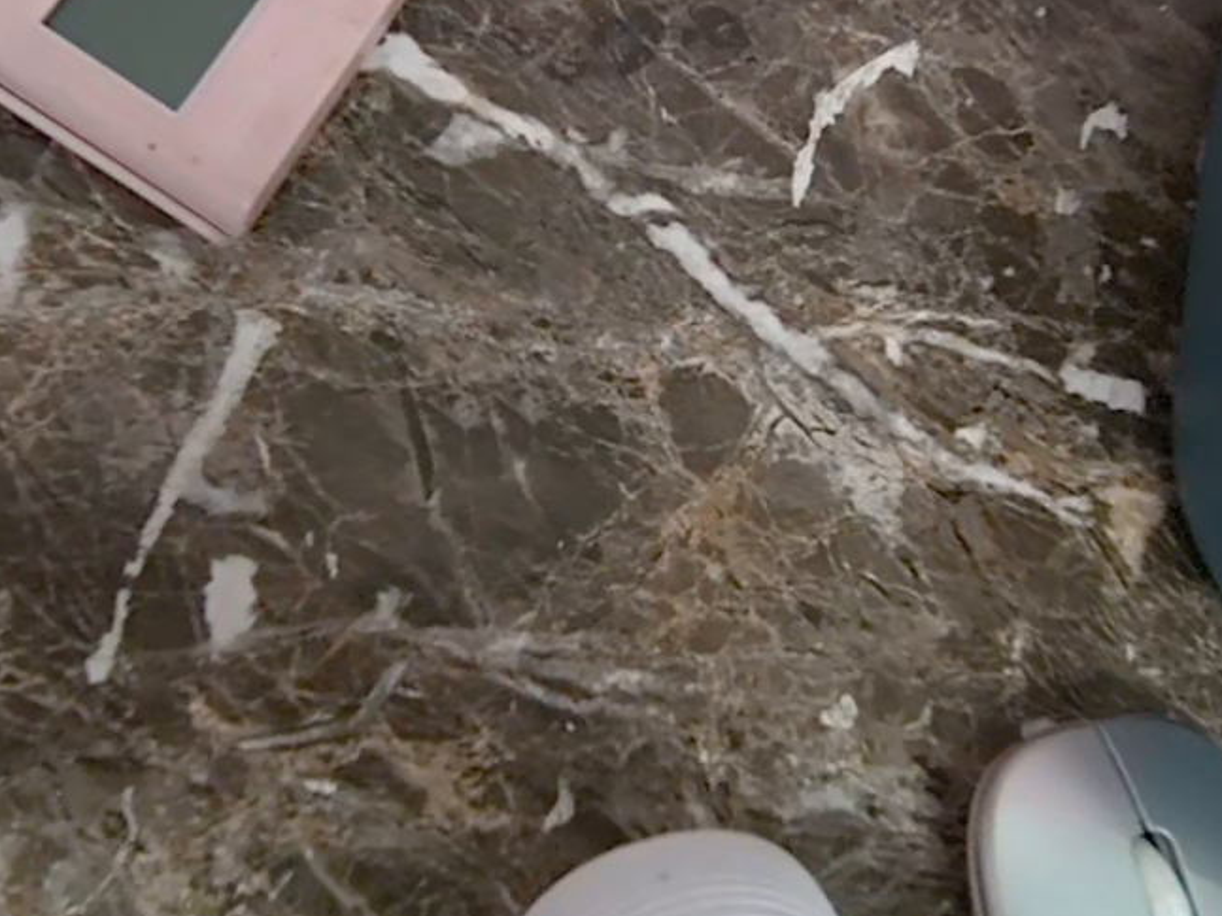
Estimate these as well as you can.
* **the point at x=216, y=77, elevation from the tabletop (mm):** 16
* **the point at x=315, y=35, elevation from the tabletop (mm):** 15
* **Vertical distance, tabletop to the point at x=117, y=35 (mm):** 15
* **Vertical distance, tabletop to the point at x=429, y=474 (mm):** 0
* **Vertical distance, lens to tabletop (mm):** 203
